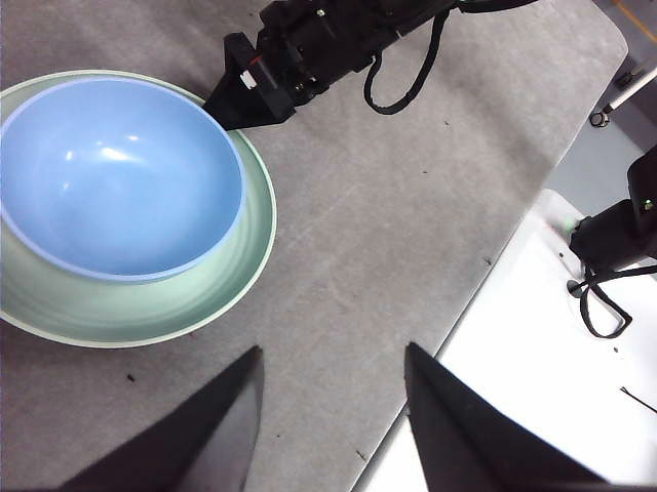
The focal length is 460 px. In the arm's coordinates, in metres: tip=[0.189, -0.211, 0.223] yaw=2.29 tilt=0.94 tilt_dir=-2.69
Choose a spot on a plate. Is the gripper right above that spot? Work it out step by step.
Plate: pixel (63, 306)
Where the gripper would land: (225, 451)
Gap right in the picture ≈ -0.104 m
Gap up in the picture ≈ 0.068 m
Picture right, in the arm's axes = (cos(yaw), sin(yaw)) = (cos(2.29), sin(2.29)) = (-0.659, 0.752)
Picture up, in the arm's axes = (-sin(yaw), cos(yaw)) = (-0.752, -0.659)
Move = gap right * picture right + gap up * picture up = -0.104 * (-0.659, 0.752) + 0.068 * (-0.752, -0.659) = (0.017, -0.123) m
Target = tip + move = (0.189, -0.211) + (0.017, -0.123) = (0.206, -0.334) m
Distance to move = sqrt(0.017^2 + (-0.123)^2) = 0.124 m
Lined up (within 0.02 m)? 0.124 >= 0.02, so no
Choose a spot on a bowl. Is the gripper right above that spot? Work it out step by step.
Bowl: pixel (124, 176)
Where the gripper would land: (225, 451)
Gap right in the picture ≈ -0.093 m
Gap up in the picture ≈ 0.167 m
Picture right, in the arm's axes = (cos(yaw), sin(yaw)) = (cos(2.29), sin(2.29)) = (-0.659, 0.752)
Picture up, in the arm's axes = (-sin(yaw), cos(yaw)) = (-0.752, -0.659)
Move = gap right * picture right + gap up * picture up = -0.093 * (-0.659, 0.752) + 0.167 * (-0.752, -0.659) = (-0.064, -0.180) m
Target = tip + move = (0.189, -0.211) + (-0.064, -0.180) = (0.125, -0.391) m
Distance to move = sqrt((-0.064)^2 + (-0.180)^2) = 0.191 m
Lined up (within 0.02 m)? 0.191 >= 0.02, so no
